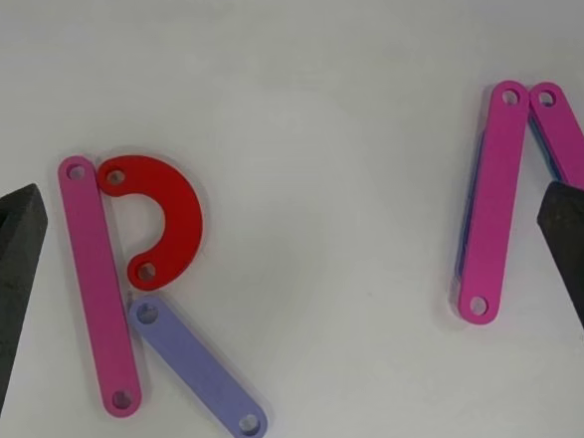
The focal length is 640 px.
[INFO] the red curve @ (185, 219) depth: 32.2 centimetres.
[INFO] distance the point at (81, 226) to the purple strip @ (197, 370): 9.1 centimetres.
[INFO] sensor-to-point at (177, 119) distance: 33.8 centimetres.
